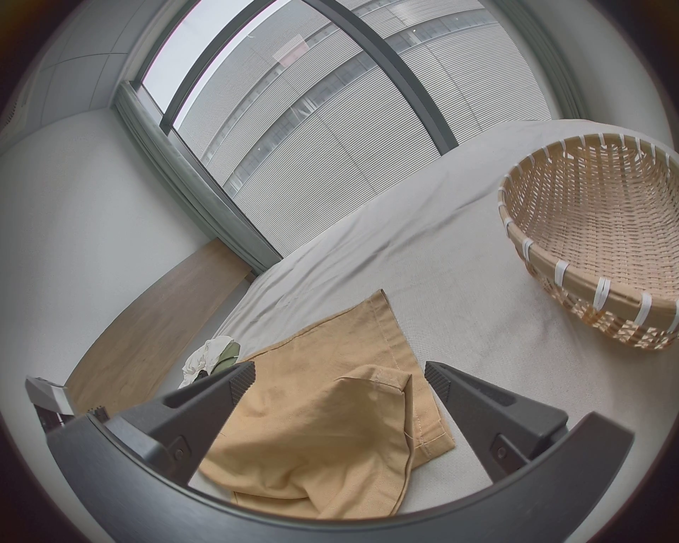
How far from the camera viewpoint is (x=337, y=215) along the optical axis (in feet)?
4.03

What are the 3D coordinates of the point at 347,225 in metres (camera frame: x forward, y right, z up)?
(0.858, 0.043, 0.225)

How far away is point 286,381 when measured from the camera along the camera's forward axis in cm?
27.3

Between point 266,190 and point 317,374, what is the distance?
1.30m

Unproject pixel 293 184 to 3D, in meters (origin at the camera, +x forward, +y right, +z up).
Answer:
(1.157, -0.308, 0.600)

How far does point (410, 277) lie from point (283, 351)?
0.29 metres

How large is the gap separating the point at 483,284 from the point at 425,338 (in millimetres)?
93

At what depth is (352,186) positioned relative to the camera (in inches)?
43.81

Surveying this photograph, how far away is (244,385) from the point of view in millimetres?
78

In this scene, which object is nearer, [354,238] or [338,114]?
[354,238]

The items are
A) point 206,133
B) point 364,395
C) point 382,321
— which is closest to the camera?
point 364,395

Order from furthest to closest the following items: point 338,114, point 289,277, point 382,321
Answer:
point 338,114 → point 289,277 → point 382,321

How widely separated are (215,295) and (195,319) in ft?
0.72

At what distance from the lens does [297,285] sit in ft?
1.95

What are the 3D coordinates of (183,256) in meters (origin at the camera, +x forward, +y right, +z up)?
(1.056, -1.100, 0.109)

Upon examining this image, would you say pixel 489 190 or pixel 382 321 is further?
pixel 489 190

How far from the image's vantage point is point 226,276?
120.7 cm

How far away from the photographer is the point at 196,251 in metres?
1.10

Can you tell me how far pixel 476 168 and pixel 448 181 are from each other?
94 mm

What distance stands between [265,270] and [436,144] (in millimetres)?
1481

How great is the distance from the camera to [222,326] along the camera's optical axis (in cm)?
91.5

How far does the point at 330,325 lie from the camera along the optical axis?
0.32m

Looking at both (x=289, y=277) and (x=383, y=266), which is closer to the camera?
(x=383, y=266)
